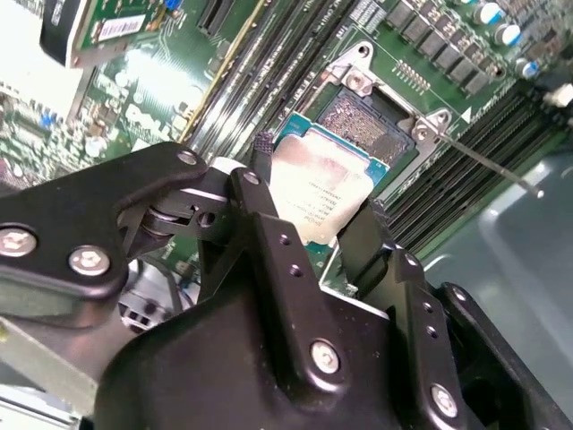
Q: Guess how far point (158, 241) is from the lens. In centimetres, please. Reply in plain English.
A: It's about 9.9 centimetres away.
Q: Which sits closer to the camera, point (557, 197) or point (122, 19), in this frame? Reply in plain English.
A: It looks like point (122, 19) is nearer.
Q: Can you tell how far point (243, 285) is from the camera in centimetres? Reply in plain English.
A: It's about 7.8 centimetres away.
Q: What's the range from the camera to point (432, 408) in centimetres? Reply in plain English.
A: I'd say 6.3 centimetres.
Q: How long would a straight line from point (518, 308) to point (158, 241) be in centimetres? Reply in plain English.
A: About 16.6 centimetres, straight-line.
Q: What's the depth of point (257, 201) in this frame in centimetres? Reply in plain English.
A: It's about 10.1 centimetres away.
